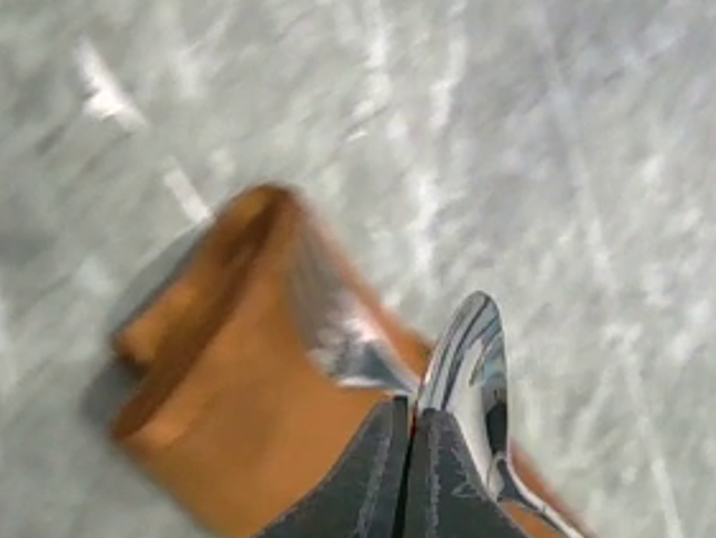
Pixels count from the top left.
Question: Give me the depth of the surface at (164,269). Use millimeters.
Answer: Depth: 272 mm.

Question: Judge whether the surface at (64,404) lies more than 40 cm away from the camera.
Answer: no

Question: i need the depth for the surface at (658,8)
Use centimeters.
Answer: 49.6 cm.

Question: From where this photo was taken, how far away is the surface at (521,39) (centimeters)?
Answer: Its depth is about 40.6 cm.

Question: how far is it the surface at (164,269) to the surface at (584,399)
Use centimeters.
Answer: About 19.9 cm, straight-line.

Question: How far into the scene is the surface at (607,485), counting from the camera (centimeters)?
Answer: Close to 40.2 cm.

